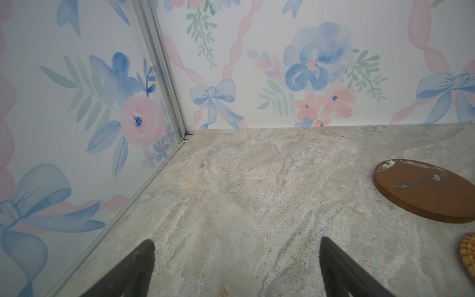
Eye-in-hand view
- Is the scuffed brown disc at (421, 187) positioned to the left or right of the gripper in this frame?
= right
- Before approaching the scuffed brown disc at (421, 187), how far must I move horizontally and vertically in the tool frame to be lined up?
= 263 mm right / 56 mm down
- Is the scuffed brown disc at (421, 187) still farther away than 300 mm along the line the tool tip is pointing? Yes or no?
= No
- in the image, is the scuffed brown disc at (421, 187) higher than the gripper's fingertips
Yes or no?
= Yes
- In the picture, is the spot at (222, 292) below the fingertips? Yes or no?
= Yes
